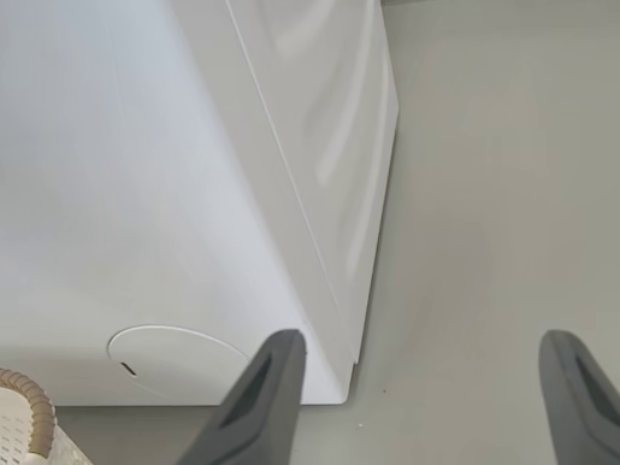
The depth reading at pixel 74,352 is 440 mm.
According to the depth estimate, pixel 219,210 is 306 mm from the camera.
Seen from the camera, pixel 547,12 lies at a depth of 831 mm.
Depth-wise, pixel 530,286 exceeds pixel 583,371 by 401 mm.
